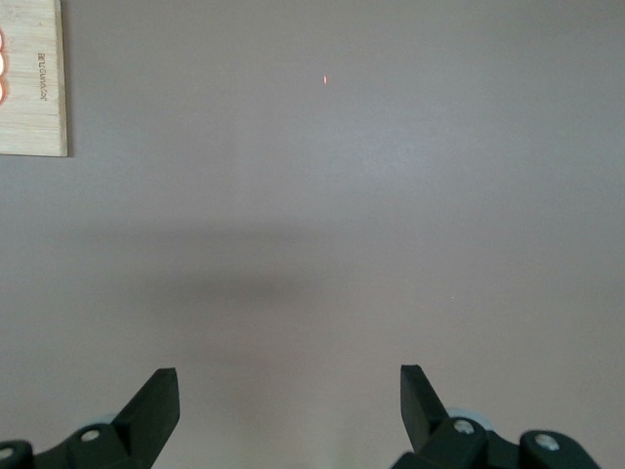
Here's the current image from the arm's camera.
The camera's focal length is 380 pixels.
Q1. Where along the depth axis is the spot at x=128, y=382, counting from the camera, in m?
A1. 0.660 meters

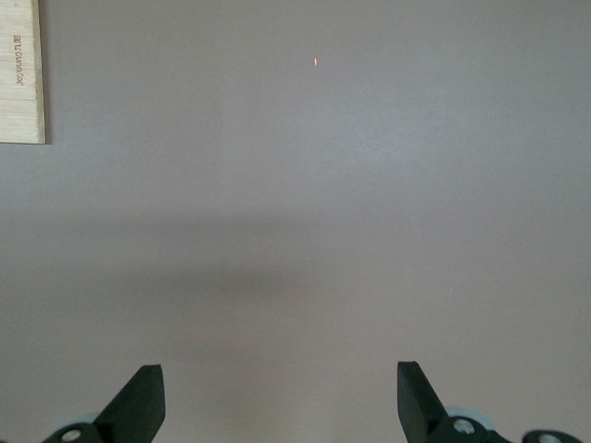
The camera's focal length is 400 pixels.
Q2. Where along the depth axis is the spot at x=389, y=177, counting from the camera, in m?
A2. 0.611 meters

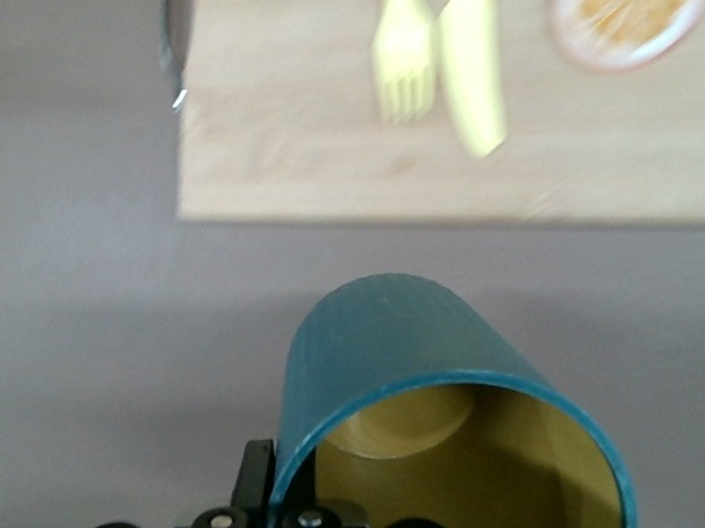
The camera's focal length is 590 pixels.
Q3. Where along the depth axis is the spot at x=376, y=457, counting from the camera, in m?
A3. 0.219 meters

